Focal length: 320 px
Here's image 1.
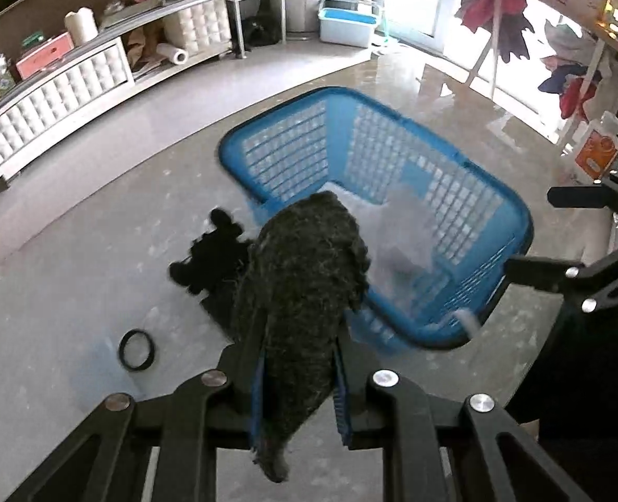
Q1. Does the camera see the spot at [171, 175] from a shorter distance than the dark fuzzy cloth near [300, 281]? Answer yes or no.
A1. No

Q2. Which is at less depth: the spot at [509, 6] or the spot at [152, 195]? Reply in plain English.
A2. The spot at [152, 195] is in front.

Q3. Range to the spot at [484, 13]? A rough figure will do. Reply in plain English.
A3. 59 centimeters or so.

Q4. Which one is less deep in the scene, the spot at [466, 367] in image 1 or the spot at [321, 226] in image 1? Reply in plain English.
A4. Going with the spot at [321, 226] in image 1.

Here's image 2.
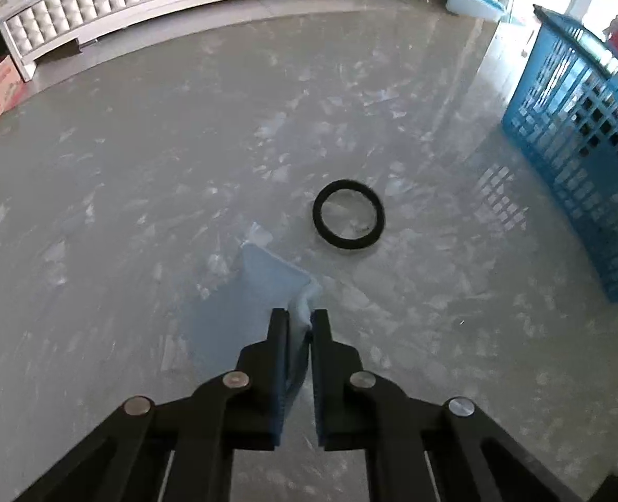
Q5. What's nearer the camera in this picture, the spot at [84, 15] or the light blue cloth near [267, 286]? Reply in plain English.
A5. The light blue cloth near [267, 286].

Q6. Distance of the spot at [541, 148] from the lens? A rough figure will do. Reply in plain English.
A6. The spot at [541, 148] sits about 21 centimeters away.

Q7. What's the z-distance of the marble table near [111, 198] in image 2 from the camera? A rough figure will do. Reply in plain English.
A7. Somewhere near 18 centimeters.

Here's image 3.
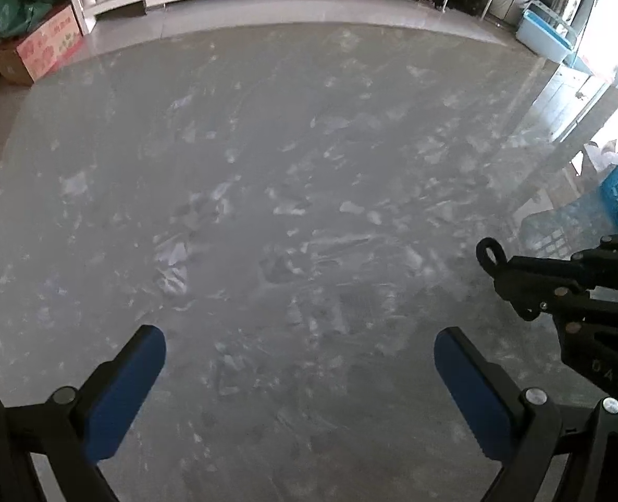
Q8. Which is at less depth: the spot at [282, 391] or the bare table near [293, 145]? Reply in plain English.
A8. It's the spot at [282, 391].

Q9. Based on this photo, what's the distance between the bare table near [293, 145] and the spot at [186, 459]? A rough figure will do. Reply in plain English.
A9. The distance is about 19 centimeters.

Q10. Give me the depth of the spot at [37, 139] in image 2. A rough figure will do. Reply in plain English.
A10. About 20 centimeters.

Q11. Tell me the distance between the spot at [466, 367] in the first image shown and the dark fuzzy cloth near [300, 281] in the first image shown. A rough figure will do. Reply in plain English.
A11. About 27 centimeters, straight-line.

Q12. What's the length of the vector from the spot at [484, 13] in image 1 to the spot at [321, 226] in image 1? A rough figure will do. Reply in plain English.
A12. My estimate is 92 centimeters.

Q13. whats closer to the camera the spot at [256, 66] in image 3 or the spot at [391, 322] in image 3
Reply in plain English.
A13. That would be the spot at [391, 322] in image 3.

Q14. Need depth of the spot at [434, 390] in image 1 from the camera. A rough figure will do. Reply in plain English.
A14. 27 centimeters or so.

